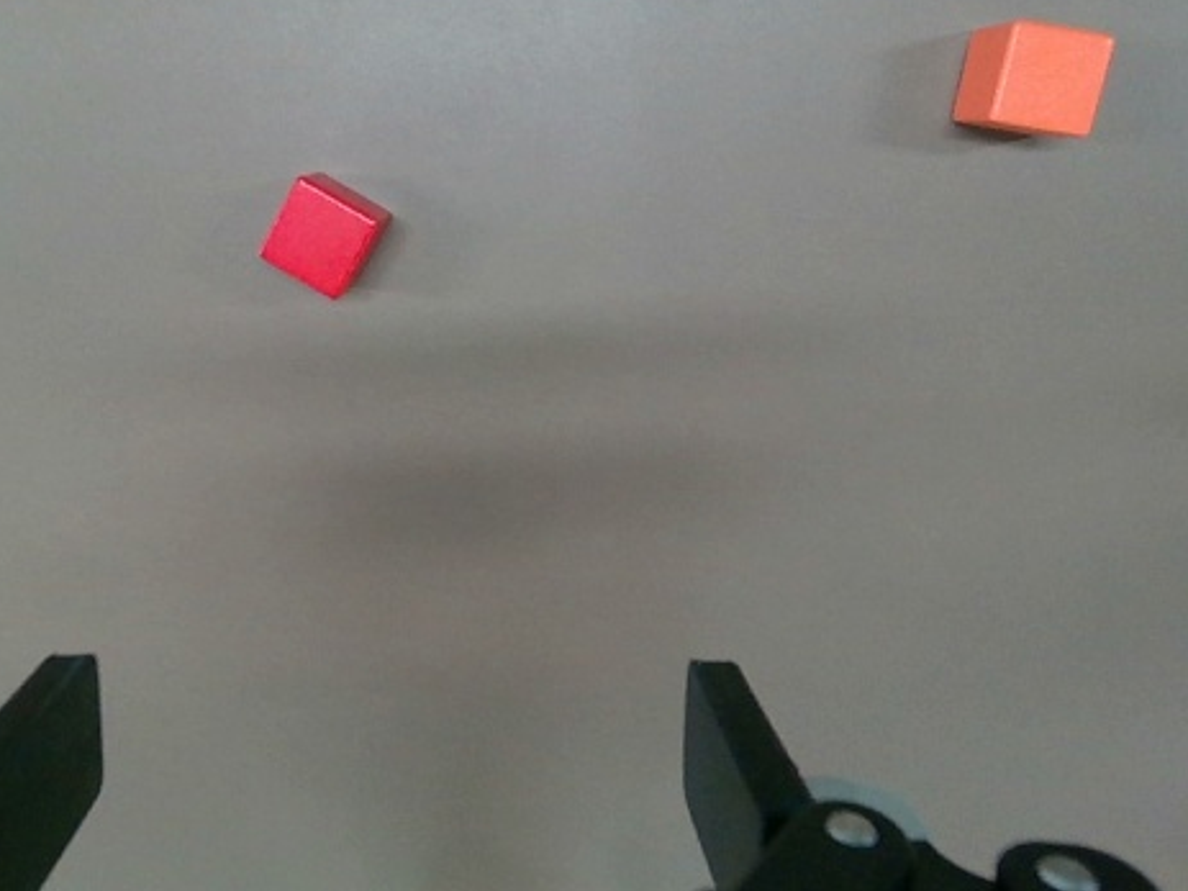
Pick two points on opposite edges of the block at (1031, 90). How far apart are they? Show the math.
True size ≈ 5.3 cm
Opposite edges: (1023, 132), (1044, 24)
Size in pixels = √((1044 - 1023)² + (132 - 24)²) = 110 px
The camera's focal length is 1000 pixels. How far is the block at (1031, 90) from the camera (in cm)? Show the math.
Distance = focal length · true size / size in pixels = 1000 · 5.3 / 110 = 48.2 cm
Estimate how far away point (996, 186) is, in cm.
53.8
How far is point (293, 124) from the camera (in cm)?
55.6
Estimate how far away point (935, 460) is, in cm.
56.9
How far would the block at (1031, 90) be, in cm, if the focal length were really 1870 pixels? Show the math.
Distance = focal length · true size / size in pixels = 1870 · 5.3 / 110 = 90.1 cm
